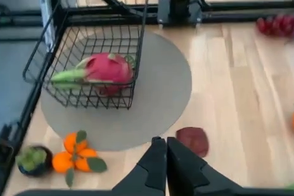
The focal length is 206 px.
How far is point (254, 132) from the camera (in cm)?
42.3
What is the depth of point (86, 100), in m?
0.490
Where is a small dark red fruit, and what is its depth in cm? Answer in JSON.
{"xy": [193, 139], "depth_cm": 35.0}
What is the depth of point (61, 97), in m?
0.502
